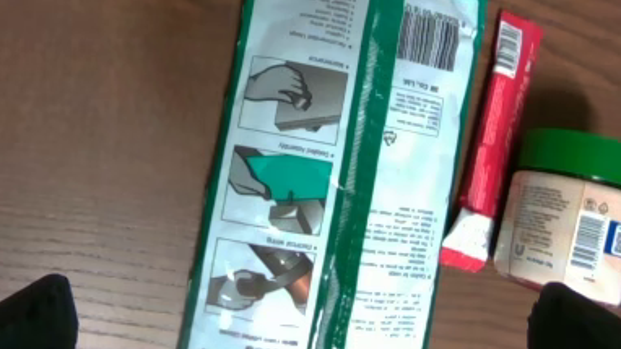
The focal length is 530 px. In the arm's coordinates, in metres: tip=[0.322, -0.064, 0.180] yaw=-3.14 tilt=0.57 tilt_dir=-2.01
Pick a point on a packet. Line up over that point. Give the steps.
Packet: pixel (303, 335)
Spot straight below the gripper: (213, 210)
Gap right in the picture ≈ 0.047 m
Gap up in the picture ≈ -0.064 m
Picture right, in the arm's axes = (cos(yaw), sin(yaw)) = (cos(-3.14), sin(-3.14)) = (-1.000, -0.002)
Picture up, in the arm's axes = (-sin(yaw), cos(yaw)) = (0.002, -1.000)
Move = gap right × picture right + gap up × picture up = 0.047 × (-1.000, -0.002) + (-0.064) × (0.002, -1.000) = (-0.047, 0.064) m
New position = tip + move = (0.322, -0.064) + (-0.047, 0.064) = (0.275, 0.000) m
Distance to move = √((-0.047)² + 0.064²) = 0.079 m
Lined up already (within 0.02 m)? 0.079 ≥ 0.02, so no
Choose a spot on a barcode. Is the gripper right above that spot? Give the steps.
Barcode: pixel (429, 28)
Spot straight below the gripper: (213, 210)
Gap right in the picture ≈ 0.117 m
Gap up in the picture ≈ 0.099 m
Picture right, in the arm's axes = (cos(yaw), sin(yaw)) = (cos(-3.14), sin(-3.14)) = (-1.000, -0.002)
Picture up, in the arm's axes = (-sin(yaw), cos(yaw)) = (0.002, -1.000)
Move = gap right × picture right + gap up × picture up = 0.117 × (-1.000, -0.002) + 0.099 × (0.002, -1.000) = (-0.117, -0.099) m
New position = tip + move = (0.322, -0.064) + (-0.117, -0.099) = (0.205, -0.163) m
Distance to move = √((-0.117)² + (-0.099)²) = 0.153 m
Lined up (within 0.02 m)? 0.153 ≥ 0.02, so no
